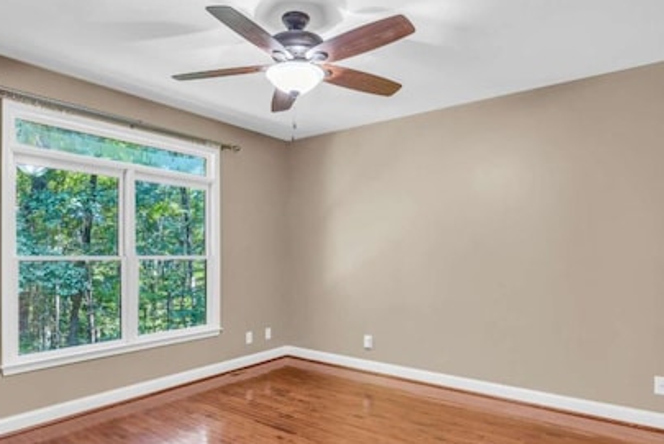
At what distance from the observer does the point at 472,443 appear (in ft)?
10.1

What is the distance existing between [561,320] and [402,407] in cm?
144

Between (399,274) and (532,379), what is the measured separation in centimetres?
148

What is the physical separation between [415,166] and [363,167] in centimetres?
60

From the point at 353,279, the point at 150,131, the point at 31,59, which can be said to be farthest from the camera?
the point at 353,279

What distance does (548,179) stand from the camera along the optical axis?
392 cm

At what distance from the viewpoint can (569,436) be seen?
323 cm

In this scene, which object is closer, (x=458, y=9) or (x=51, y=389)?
(x=458, y=9)

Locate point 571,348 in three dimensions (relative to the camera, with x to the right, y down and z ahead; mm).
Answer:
(1865, 1005, 3726)

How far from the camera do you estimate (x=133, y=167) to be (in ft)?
12.8

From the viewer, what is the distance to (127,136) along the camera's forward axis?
3.86 m

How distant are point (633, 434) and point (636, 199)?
1660 millimetres

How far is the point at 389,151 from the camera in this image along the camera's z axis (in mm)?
4833

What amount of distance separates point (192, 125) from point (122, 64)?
45.2 inches

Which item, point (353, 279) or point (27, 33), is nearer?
point (27, 33)

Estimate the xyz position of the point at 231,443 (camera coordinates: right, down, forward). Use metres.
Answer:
(-0.68, 1.50, 2.98)

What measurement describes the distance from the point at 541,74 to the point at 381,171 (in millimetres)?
1695

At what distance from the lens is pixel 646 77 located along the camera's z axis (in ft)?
11.7

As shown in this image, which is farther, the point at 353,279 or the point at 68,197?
the point at 353,279

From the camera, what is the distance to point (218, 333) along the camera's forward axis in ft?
15.1

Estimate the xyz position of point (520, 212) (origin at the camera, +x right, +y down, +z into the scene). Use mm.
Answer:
(1569, -67, 4035)

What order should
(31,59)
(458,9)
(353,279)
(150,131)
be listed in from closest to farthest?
(458,9)
(31,59)
(150,131)
(353,279)

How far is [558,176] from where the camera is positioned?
388cm
